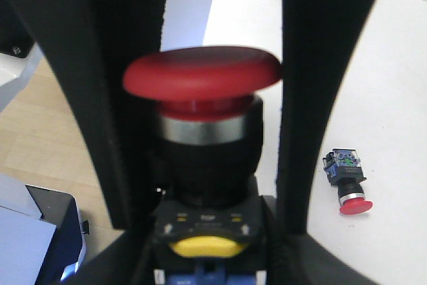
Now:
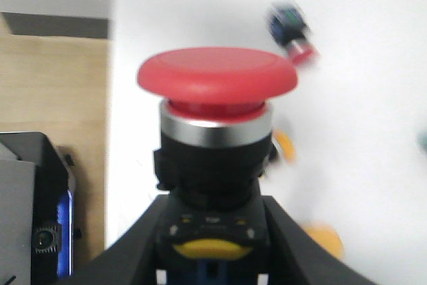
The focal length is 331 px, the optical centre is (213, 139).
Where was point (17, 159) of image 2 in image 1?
[41, 217]
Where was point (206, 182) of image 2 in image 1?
moved
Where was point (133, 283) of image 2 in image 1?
on the gripper
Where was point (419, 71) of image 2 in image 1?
out of view
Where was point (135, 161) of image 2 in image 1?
hidden
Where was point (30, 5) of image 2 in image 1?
hidden
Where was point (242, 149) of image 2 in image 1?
moved
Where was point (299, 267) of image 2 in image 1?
on the gripper
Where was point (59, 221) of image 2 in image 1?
out of view
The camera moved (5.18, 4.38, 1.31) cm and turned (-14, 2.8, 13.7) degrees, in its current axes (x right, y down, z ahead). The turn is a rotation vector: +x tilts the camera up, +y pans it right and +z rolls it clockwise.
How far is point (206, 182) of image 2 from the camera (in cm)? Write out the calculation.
Same point in image 1: it moved, so can't triangulate
Depth ≈ 8.8 cm
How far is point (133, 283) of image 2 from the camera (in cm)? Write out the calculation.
Same point in image 1: it moves with the camera, so can't triangulate
Depth ≈ 6.5 cm
